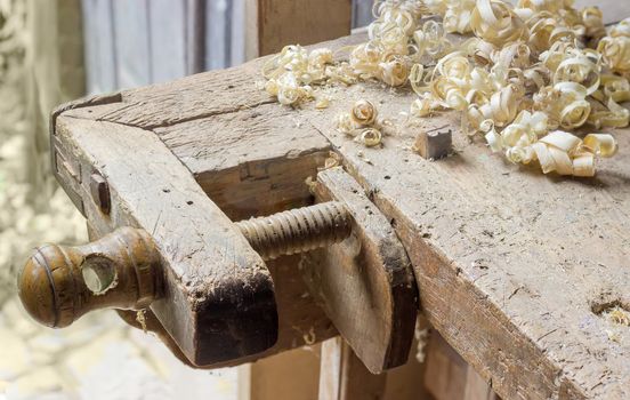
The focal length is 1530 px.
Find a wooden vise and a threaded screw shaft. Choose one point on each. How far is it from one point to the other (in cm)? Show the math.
Wooden vise: at (221, 253), depth: about 156.0 cm
Threaded screw shaft: at (297, 230), depth: about 164.9 cm
Offset across the image: about 7.9 cm
Depth offset = 164.9 - 156.0 = 8.9 cm
Straight-line distance = sqrt(offset across the image^2 + depth offset^2) = sqrt(7.9^2 + 8.9^2) = 11.9 cm
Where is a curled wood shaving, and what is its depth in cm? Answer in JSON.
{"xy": [363, 124], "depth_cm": 179.4}
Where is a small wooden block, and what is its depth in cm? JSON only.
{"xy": [365, 279], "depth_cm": 170.1}
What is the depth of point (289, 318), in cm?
197.8
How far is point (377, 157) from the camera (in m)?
1.749
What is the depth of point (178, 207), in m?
1.639
